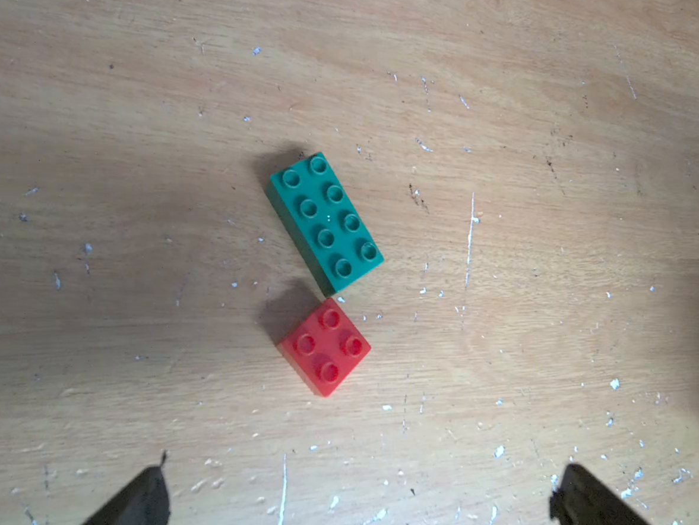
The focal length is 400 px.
The gap between the jaw tips and the small green lego brick at [307, 195] is about 5.4 inches.
